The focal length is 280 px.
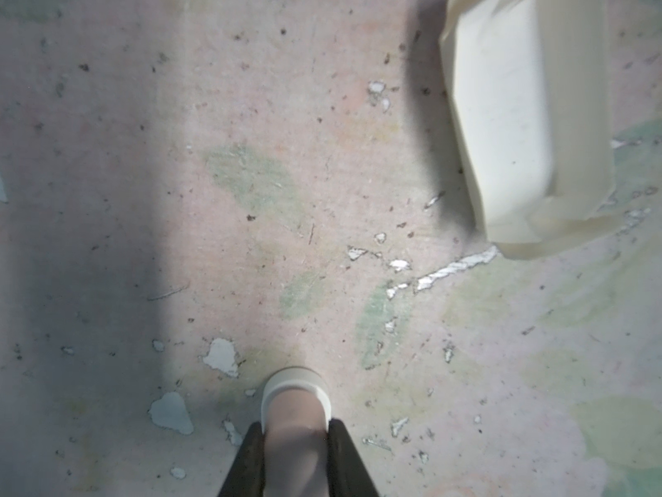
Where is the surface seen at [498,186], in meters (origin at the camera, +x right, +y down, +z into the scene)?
(0.053, -0.018, 0.100)

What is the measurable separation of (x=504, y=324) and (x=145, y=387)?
0.14 m

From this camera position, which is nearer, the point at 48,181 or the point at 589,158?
the point at 48,181

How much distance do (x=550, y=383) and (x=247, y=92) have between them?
0.15m

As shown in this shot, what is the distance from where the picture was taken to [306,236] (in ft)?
0.32

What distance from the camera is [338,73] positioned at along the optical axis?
8.7cm

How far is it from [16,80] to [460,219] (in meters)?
0.14

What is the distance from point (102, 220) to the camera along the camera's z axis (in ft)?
0.28

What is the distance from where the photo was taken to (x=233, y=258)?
0.10 metres

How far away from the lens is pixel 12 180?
0.08 meters

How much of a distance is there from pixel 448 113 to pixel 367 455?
0.13m

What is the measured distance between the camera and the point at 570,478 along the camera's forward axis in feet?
0.46

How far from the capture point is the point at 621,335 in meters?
0.12

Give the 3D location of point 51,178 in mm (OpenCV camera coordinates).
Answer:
(-90, -22, 81)

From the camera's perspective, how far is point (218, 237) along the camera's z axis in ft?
0.30

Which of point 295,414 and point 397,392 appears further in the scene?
point 397,392

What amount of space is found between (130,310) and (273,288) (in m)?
0.05

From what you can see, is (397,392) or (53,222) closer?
(53,222)

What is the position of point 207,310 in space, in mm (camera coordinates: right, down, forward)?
(-46, 22, 98)

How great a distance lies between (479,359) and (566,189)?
0.06 meters

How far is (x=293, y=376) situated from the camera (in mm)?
103
